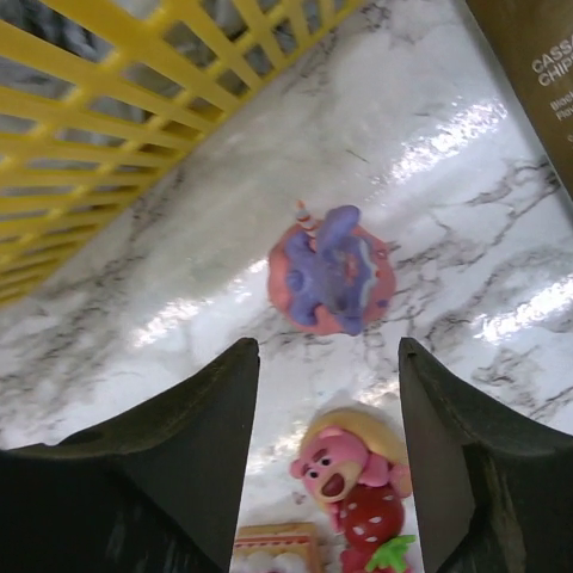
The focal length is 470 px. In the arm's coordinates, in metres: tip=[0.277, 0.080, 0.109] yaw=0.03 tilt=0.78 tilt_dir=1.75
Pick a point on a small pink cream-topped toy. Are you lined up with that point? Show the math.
Small pink cream-topped toy: at (308, 273)
Where the gripper would land if it went straight down: (362, 307)
Error right in the picture: about -0.017 m
Error up in the picture: about 0.022 m
Picture right, in the arm's axes = (cos(yaw), sin(yaw)) = (cos(0.03), sin(0.03)) = (1.000, 0.030)
Picture up, in the arm's axes = (-sin(yaw), cos(yaw)) = (-0.030, 1.000)
Move = error right * picture right + error up * picture up = -0.017 * (1.000, 0.030) + 0.022 * (-0.030, 1.000) = (-0.018, 0.021) m
Target = tip + move = (0.277, 0.080) + (-0.018, 0.021) = (0.259, 0.101) m
Distance to move = sqrt((-0.018)^2 + 0.021^2) = 0.028 m
Lined up (within 0.02 m)? 0.028 >= 0.02, so no
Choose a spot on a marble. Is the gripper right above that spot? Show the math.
Marble: at (398, 122)
Where the gripper would land if it went straight down: (362, 307)
Error right in the picture: about 0.019 m
Error up in the picture: about 0.093 m
Picture right, in the arm's axes = (cos(yaw), sin(yaw)) = (cos(0.03), sin(0.03)) = (1.000, 0.030)
Picture up, in the arm's axes = (-sin(yaw), cos(yaw)) = (-0.030, 1.000)
Move = error right * picture right + error up * picture up = 0.019 * (1.000, 0.030) + 0.093 * (-0.030, 1.000) = (0.016, 0.094) m
Target = tip + move = (0.277, 0.080) + (0.016, 0.094) = (0.293, 0.174) m
Distance to move = sqrt(0.016^2 + 0.094^2) = 0.095 m
Lined up (within 0.02 m)? 0.095 >= 0.02, so no
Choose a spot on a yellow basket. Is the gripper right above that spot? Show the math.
Yellow basket: at (31, 211)
Where the gripper would land if it went straight down: (362, 307)
Error right in the picture: about -0.114 m
Error up in the picture: about 0.047 m
Picture right, in the arm's axes = (cos(yaw), sin(yaw)) = (cos(0.03), sin(0.03)) = (1.000, 0.030)
Picture up, in the arm's axes = (-sin(yaw), cos(yaw)) = (-0.030, 1.000)
Move = error right * picture right + error up * picture up = -0.114 * (1.000, 0.030) + 0.047 * (-0.030, 1.000) = (-0.115, 0.044) m
Target = tip + move = (0.277, 0.080) + (-0.115, 0.044) = (0.162, 0.124) m
Distance to move = sqrt((-0.115)^2 + 0.044^2) = 0.123 m
Lined up (within 0.02 m)? 0.123 >= 0.02, so no
